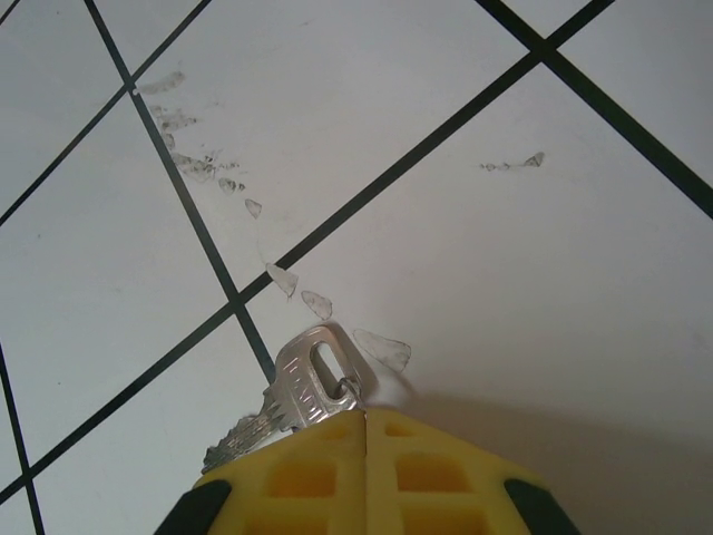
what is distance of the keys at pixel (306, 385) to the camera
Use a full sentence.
From the look of it, the keys at pixel (306, 385) are 0.110 m from the camera.
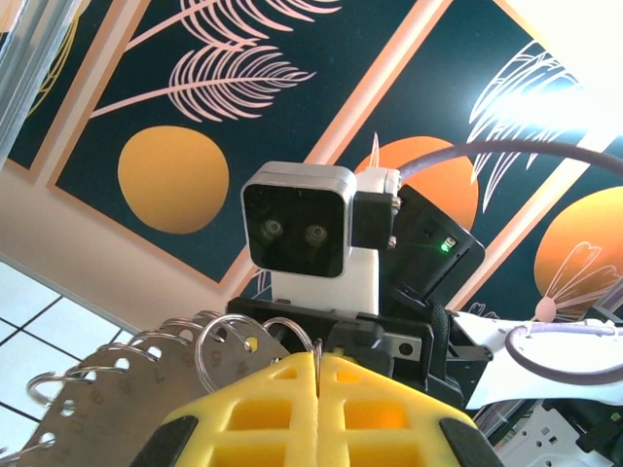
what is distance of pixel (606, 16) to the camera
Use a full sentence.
From the look of it, pixel (606, 16) is 0.562 m from the camera.
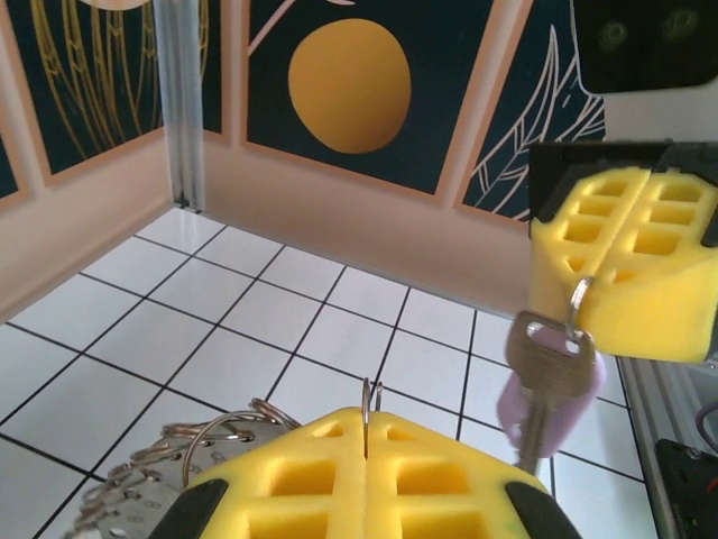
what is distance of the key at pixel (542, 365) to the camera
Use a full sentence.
From the look of it, the key at pixel (542, 365) is 0.121 m from the camera.
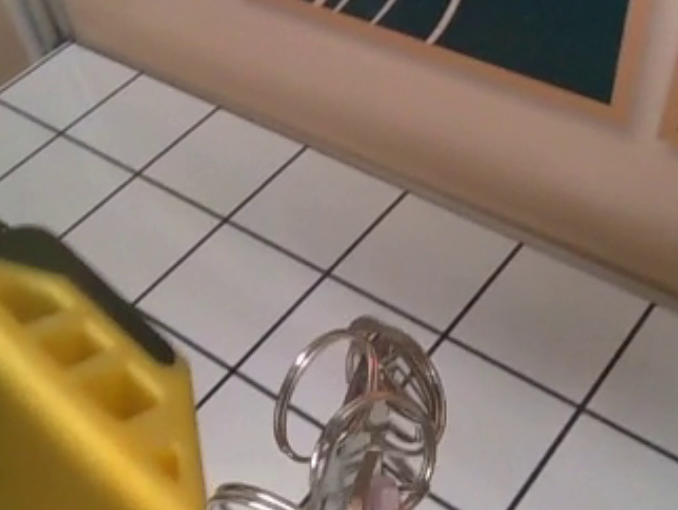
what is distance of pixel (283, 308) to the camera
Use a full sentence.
From the look of it, pixel (283, 308) is 0.577 m from the camera.
